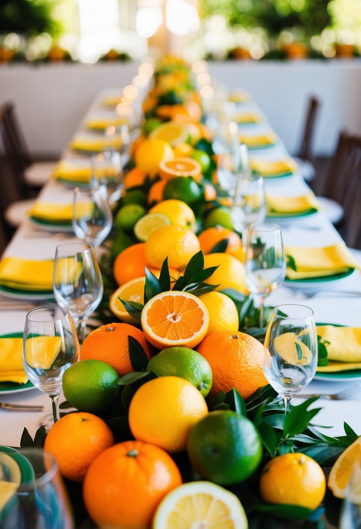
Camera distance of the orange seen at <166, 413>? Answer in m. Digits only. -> 0.930
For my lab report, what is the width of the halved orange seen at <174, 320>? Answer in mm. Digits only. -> 82
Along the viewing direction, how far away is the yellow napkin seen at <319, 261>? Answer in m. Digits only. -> 1.627
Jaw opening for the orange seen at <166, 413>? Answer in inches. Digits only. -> 2.9
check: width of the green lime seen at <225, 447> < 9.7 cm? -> yes
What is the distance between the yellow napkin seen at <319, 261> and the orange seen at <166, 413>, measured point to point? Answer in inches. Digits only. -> 30.1
